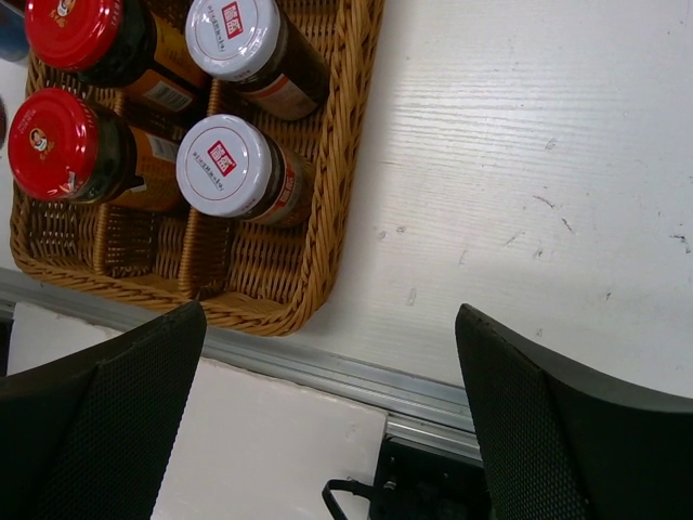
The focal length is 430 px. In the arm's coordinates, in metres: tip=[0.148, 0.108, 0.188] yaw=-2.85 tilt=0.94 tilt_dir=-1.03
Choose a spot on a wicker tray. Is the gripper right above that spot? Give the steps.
Wicker tray: pixel (261, 281)
Spot straight below the gripper: (415, 290)
Error right in the picture: about -0.127 m
Error up in the picture: about 0.006 m
Picture right, in the arm's axes = (cos(yaw), sin(yaw)) = (cos(-2.85), sin(-2.85)) = (-0.958, -0.287)
Picture up, in the arm's axes = (-sin(yaw), cos(yaw)) = (0.287, -0.958)
Move = error right * picture right + error up * picture up = -0.127 * (-0.958, -0.287) + 0.006 * (0.287, -0.958) = (0.123, 0.031) m
New position = tip + move = (0.148, 0.108) + (0.123, 0.031) = (0.271, 0.139) m
Distance to move = sqrt(0.123^2 + 0.031^2) = 0.127 m
Lined up (within 0.02 m)? 0.127 >= 0.02, so no
